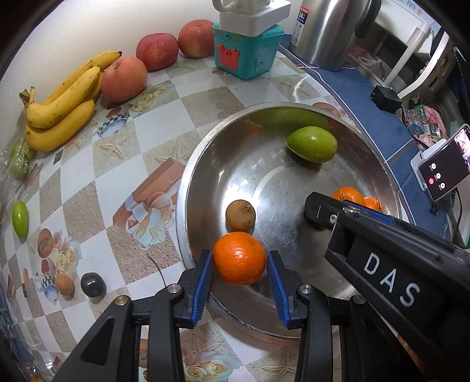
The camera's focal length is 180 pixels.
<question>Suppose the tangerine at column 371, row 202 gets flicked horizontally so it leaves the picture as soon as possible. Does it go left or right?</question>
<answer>right</answer>
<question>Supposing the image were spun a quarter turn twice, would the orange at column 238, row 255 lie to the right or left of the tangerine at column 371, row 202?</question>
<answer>right</answer>
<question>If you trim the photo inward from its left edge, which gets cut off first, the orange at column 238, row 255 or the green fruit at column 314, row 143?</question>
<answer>the orange</answer>
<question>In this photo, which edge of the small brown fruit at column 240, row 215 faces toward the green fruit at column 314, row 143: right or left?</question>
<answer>right</answer>
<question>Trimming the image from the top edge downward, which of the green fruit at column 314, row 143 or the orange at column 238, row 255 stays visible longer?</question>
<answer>the orange</answer>
